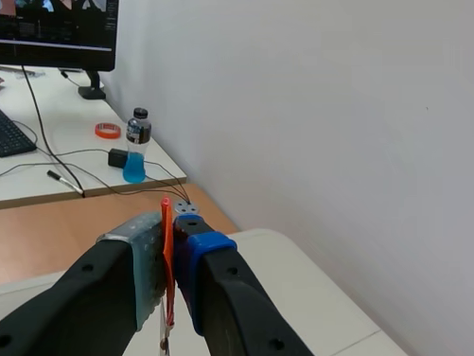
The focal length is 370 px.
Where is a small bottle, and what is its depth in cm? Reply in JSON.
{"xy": [139, 127], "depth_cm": 101.4}
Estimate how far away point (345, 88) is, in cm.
68.7
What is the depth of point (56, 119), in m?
1.329
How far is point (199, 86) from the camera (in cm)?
108.1
